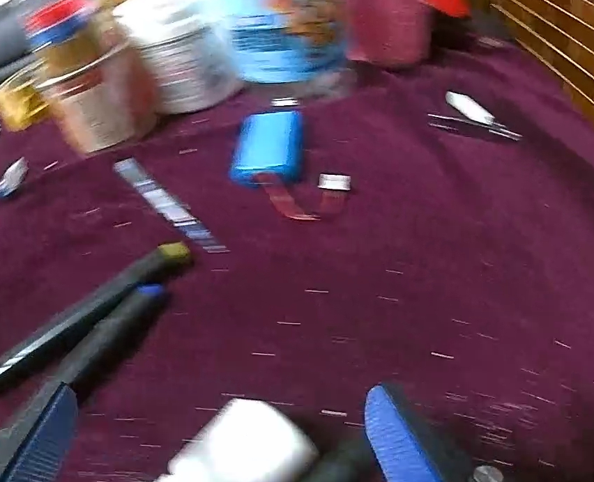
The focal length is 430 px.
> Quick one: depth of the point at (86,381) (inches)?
7.4 in
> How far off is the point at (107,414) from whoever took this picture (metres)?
0.179 m
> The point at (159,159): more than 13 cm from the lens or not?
yes
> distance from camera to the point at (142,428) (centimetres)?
17.3 cm
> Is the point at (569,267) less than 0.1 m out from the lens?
no
